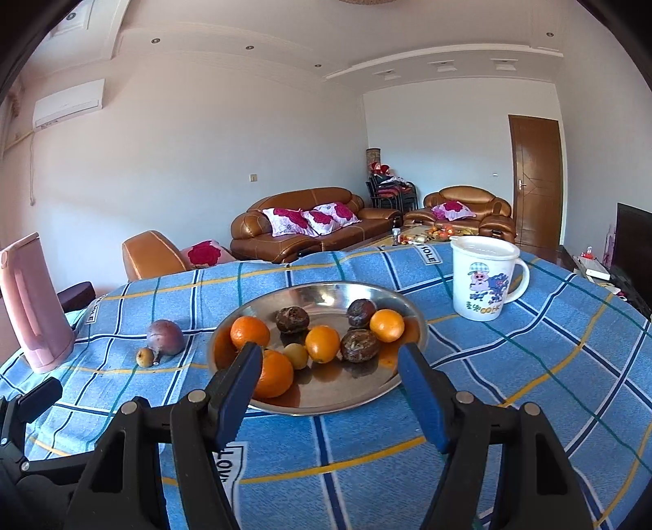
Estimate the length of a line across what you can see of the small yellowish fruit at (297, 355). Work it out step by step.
Physical size: about 2.7 cm
Endpoints: (290, 344), (305, 367)
Size in the image = sqrt((305 - 290)^2 + (367 - 344)^2) = 27 px
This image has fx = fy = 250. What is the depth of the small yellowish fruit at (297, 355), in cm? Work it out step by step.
Depth = focal length * physical size / size in the image = 250 * 2.7 / 27 = 25.0 cm
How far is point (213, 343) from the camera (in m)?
0.244
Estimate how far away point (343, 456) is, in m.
0.149
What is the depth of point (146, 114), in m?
1.555
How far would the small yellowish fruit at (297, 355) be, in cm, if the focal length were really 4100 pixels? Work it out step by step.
Depth = focal length * physical size / size in the image = 4100 * 2.7 / 27 = 410.0 cm
